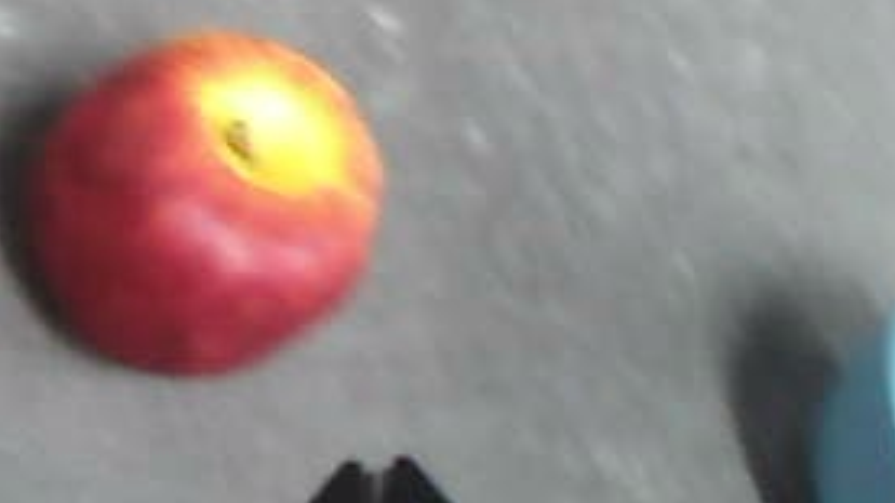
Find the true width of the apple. about 3.1 inches
